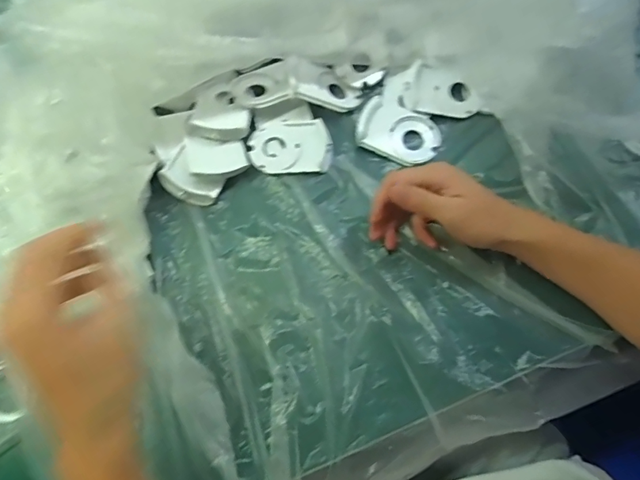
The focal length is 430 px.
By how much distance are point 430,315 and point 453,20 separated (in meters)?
0.303

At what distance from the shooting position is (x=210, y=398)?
1.208ft

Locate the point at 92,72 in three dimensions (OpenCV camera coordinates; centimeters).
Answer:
(-18.7, -13.7, 35.0)

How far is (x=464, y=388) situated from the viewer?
36.0 cm

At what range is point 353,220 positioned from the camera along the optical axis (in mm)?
419

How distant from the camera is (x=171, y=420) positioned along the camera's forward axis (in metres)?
0.350

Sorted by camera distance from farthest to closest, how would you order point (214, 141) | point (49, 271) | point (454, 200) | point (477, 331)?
point (214, 141), point (477, 331), point (454, 200), point (49, 271)

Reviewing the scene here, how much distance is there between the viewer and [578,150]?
409 millimetres

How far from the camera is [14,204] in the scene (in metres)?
0.324

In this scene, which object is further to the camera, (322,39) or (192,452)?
(322,39)

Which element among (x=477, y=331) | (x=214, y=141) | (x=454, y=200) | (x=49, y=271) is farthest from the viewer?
(x=214, y=141)

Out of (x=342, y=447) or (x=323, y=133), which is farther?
(x=323, y=133)

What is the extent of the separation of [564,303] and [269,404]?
27.4 centimetres

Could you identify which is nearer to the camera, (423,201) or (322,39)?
(423,201)

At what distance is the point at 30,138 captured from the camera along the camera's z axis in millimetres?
344

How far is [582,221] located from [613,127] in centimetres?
9.2

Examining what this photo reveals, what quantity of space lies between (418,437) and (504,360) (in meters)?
0.099

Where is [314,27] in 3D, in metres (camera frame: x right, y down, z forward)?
(-0.006, -0.221, 0.446)

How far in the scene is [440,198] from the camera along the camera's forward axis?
343mm

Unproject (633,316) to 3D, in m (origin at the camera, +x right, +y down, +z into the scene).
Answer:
(0.258, 0.063, 0.352)

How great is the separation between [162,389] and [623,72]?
19.67 inches

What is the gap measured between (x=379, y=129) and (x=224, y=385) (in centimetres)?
29.1

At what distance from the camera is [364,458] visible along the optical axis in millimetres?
356
